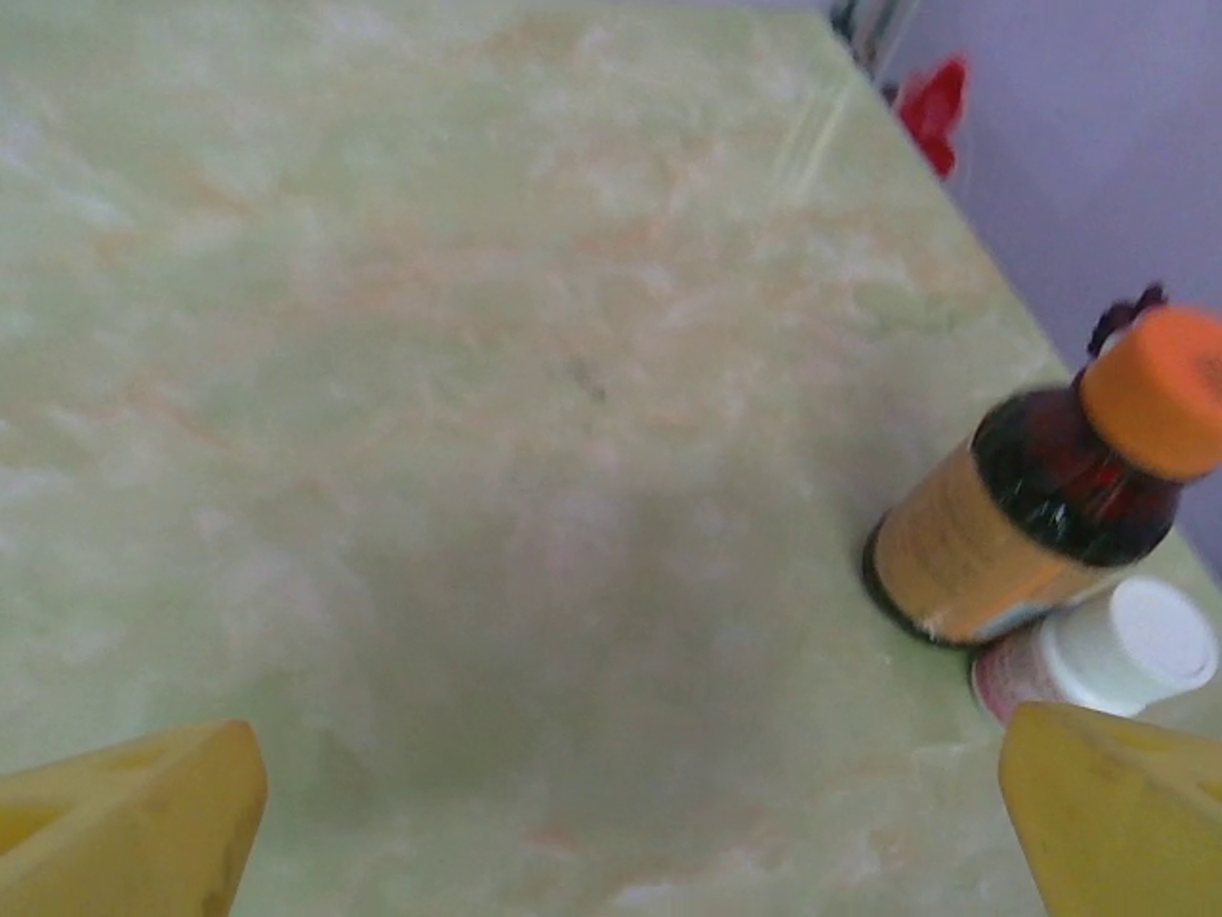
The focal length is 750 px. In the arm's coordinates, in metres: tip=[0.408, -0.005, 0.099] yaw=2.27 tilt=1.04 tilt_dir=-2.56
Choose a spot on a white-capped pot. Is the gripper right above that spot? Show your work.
White-capped pot: at (1117, 654)
Spot straight below the gripper: (559, 841)
Offset right in the image: about 0.117 m
Offset up in the image: about 0.031 m
Image right, in the arm's axes = (cos(yaw), sin(yaw)) = (cos(2.27), sin(2.27)) = (-0.644, 0.765)
Image up, in the arm's axes = (-sin(yaw), cos(yaw)) = (-0.765, -0.644)
Move = offset right * image right + offset up * image up = 0.117 * (-0.644, 0.765) + 0.031 * (-0.765, -0.644) = (-0.099, 0.070) m
New position = tip + move = (0.408, -0.005) + (-0.099, 0.070) = (0.309, 0.065) m
Length of the move = sqrt((-0.099)^2 + 0.070^2) = 0.121 m
Lined up (within 0.02 m)? 0.121 >= 0.02, so no
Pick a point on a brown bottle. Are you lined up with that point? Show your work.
Brown bottle: at (1012, 516)
Spot straight below the gripper: (559, 841)
Offset right in the image: about 0.090 m
Offset up in the image: about 0.055 m
Image right, in the arm's axes = (cos(yaw), sin(yaw)) = (cos(2.27), sin(2.27)) = (-0.644, 0.765)
Image up, in the arm's axes = (-sin(yaw), cos(yaw)) = (-0.765, -0.644)
Move = offset right * image right + offset up * image up = 0.090 * (-0.644, 0.765) + 0.055 * (-0.765, -0.644) = (-0.100, 0.033) m
New position = tip + move = (0.408, -0.005) + (-0.100, 0.033) = (0.308, 0.028) m
Length of the move = sqrt((-0.100)^2 + 0.033^2) = 0.105 m
Lined up (within 0.02 m)? 0.105 >= 0.02, so no
